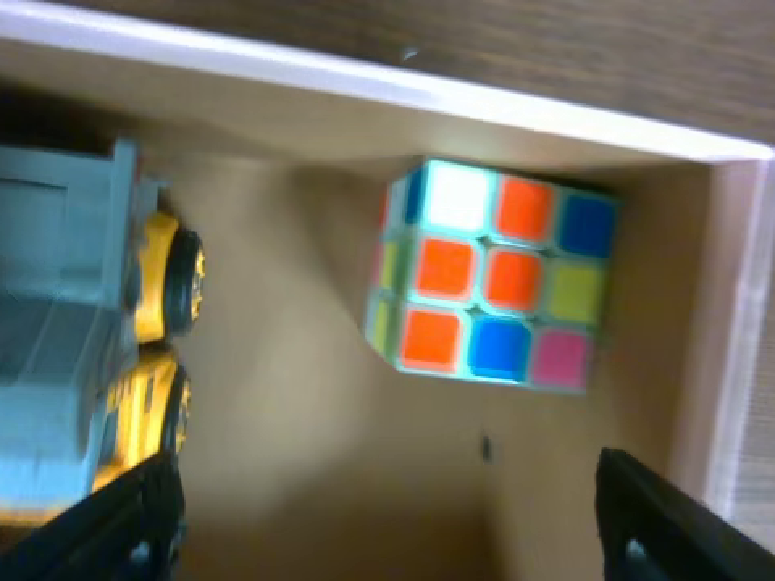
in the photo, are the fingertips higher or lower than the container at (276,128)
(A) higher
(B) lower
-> B
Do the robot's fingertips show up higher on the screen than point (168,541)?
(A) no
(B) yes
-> B
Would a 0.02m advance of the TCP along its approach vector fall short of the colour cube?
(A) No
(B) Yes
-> B
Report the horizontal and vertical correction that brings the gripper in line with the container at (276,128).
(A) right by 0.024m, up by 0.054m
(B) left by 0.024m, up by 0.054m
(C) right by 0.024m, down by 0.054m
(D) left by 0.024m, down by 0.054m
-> B
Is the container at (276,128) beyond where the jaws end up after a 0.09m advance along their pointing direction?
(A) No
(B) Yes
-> A
